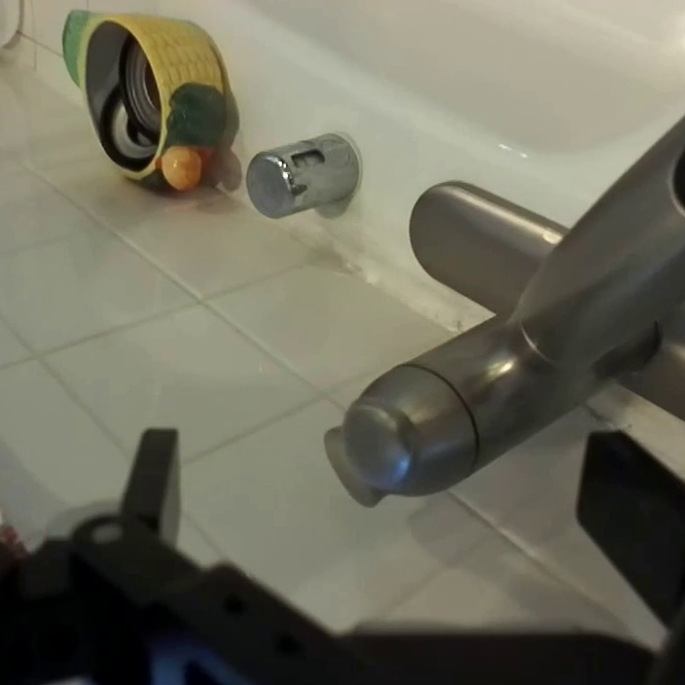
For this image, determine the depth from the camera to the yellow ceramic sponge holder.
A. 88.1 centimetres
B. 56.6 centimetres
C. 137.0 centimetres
B
